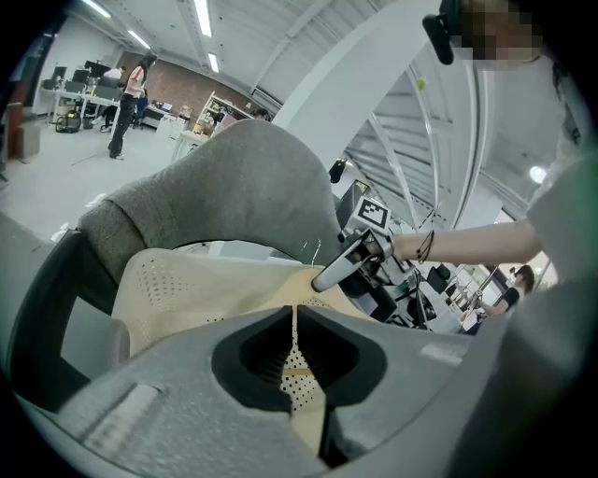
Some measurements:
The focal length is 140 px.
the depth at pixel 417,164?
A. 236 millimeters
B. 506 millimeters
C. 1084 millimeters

C

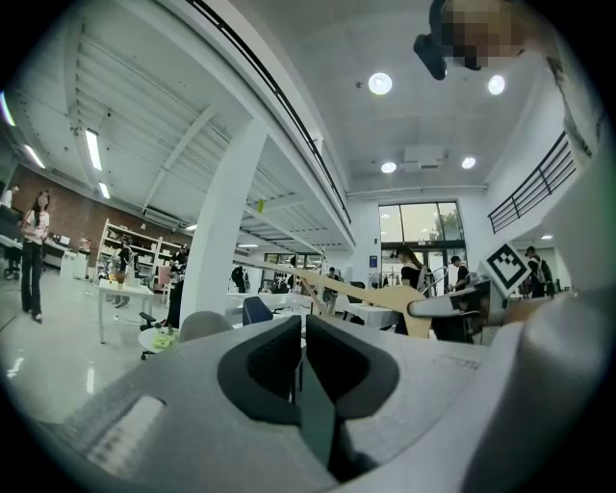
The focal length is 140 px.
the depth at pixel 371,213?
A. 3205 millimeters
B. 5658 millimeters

B

